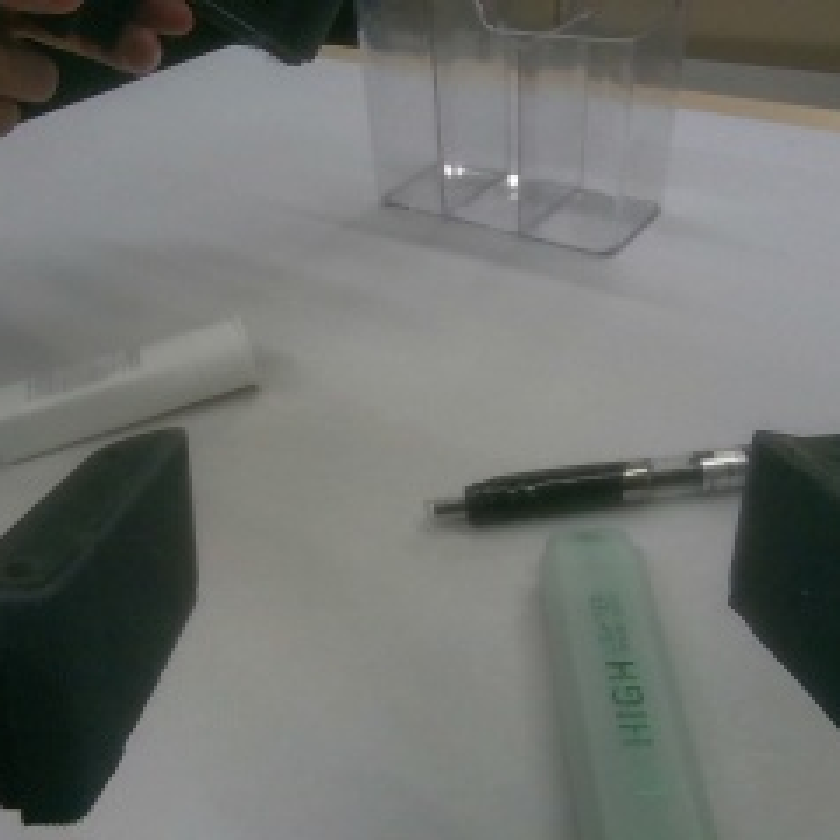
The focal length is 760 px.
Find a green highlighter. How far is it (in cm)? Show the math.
Pixel: (628, 747)
Endpoints: (559, 699), (673, 680)
Apparent size = sqrt((673 - 559)**2 + (699 - 680)**2) = 116 px
Real size ~ 2.4 cm
Distance from the camera = focal length * real size / apparent size = 760 * 2.4 / 116 = 15.7 cm
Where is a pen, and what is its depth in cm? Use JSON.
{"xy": [621, 481], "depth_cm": 21.4}
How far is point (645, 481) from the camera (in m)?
0.214
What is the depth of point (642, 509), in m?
0.215
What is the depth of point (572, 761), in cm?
15.4
